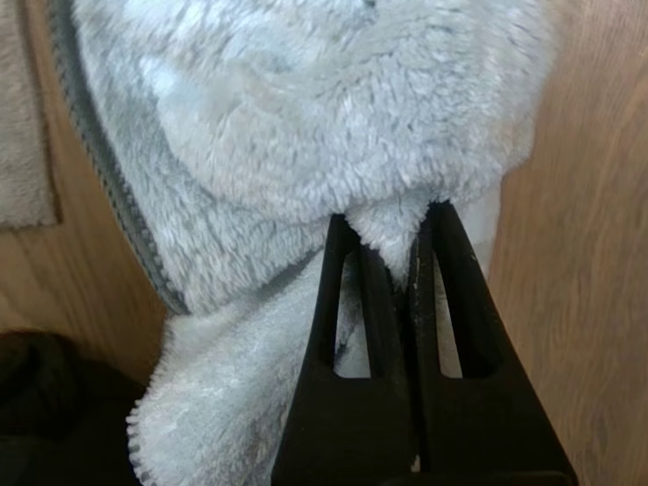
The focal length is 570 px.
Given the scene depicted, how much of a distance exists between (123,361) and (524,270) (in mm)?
384

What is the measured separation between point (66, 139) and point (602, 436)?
1.901ft

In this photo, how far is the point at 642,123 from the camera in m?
0.432

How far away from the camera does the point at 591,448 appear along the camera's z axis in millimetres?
582

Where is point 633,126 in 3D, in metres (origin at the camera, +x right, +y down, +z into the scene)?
(0.246, -0.093, 0.434)

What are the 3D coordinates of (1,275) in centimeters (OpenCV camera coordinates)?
(-29.1, 2.8, 51.6)

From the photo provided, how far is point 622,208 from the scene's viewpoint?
1.525ft

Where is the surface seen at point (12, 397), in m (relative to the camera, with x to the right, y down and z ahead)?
(-0.243, 0.120, 0.451)

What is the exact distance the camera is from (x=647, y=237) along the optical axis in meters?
0.476

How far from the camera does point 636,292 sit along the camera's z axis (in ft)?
1.641

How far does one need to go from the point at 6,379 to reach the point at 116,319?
10.5 cm

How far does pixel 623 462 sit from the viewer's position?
23.19 inches

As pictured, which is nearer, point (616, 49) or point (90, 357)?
point (616, 49)

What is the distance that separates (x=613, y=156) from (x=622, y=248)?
87mm

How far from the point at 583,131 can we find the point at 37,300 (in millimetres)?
498

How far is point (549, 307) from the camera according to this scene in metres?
0.508

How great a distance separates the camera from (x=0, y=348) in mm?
482

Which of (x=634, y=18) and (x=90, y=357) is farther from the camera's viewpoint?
(x=90, y=357)

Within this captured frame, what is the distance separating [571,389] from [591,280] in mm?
122

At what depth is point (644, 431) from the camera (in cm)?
57.0
